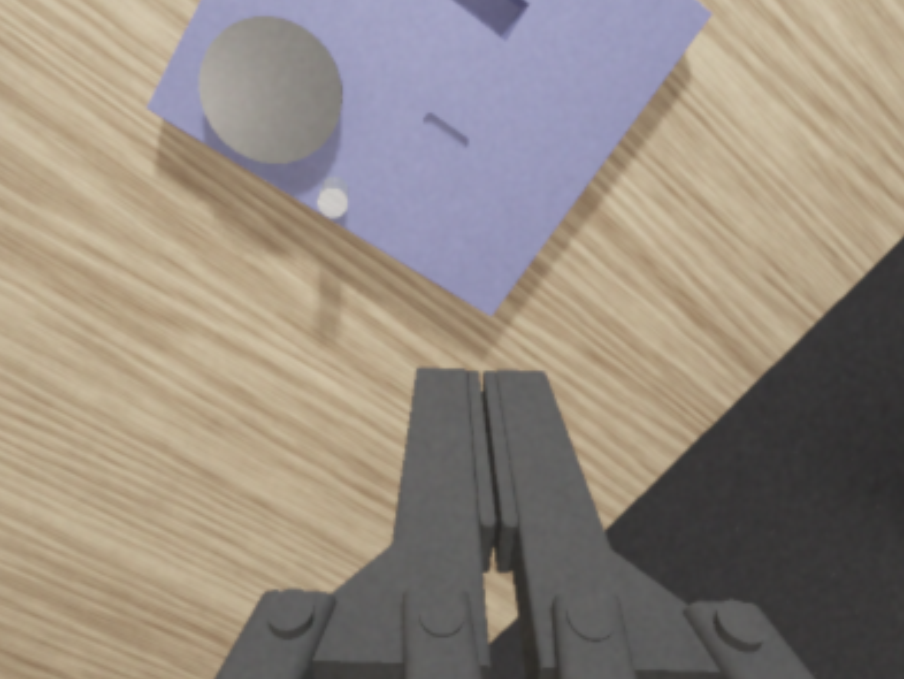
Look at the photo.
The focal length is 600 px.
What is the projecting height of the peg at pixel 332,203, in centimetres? 2.7
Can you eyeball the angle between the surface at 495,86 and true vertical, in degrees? 90
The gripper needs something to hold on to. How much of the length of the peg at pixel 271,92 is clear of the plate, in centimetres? 1.3
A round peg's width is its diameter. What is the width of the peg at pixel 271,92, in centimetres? 5.3
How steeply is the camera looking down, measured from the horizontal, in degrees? 64
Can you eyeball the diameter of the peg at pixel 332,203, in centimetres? 1.1
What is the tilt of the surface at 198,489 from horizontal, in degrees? 0
